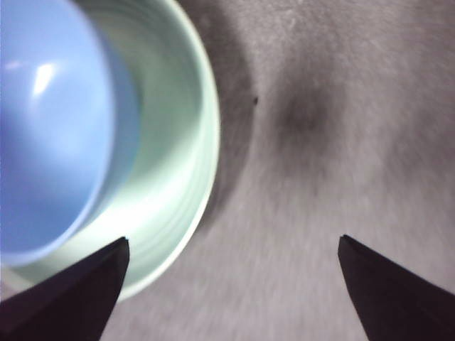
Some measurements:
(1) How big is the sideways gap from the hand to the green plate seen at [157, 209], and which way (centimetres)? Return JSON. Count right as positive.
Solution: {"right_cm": -4.7}
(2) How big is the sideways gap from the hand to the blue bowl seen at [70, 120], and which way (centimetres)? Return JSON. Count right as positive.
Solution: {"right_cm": -10.4}
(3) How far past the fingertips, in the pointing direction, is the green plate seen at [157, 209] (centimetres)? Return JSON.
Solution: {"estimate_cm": 6.9}
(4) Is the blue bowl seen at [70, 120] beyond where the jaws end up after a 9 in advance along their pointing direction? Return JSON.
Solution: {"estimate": false}
